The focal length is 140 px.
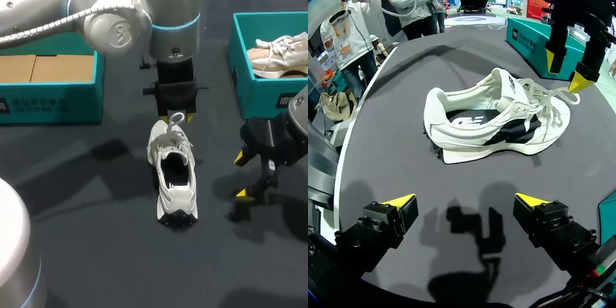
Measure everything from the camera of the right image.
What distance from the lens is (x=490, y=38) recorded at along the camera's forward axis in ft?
1.643

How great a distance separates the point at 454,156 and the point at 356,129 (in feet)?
1.068

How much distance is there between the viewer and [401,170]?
0.817 feet

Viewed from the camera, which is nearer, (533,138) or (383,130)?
(533,138)

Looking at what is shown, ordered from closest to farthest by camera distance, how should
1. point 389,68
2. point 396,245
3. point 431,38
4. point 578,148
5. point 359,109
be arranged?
point 396,245, point 578,148, point 359,109, point 389,68, point 431,38

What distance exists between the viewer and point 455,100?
0.208 m

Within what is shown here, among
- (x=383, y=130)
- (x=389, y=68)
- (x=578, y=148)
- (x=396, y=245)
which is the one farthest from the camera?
(x=389, y=68)

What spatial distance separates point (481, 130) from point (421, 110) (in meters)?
0.196

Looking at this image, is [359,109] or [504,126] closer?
[504,126]

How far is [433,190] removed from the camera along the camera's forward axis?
22.8 centimetres

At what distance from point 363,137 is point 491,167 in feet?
1.089

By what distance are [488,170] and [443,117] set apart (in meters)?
0.121

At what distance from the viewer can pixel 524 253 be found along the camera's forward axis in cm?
16.5

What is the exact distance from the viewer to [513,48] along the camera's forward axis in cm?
43.3

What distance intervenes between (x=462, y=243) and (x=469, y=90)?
0.246 m

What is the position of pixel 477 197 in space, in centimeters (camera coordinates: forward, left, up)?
(21.6, -2.4, -7.3)

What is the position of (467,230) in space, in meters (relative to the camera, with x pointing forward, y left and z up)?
(0.195, -0.007, -0.124)

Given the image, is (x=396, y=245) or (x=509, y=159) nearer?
(x=396, y=245)

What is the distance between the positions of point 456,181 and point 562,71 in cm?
46.4

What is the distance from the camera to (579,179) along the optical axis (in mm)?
200

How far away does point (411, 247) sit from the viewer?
186 millimetres

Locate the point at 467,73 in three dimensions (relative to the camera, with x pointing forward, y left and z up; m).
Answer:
(0.357, -0.015, 0.240)

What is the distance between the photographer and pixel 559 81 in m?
0.325
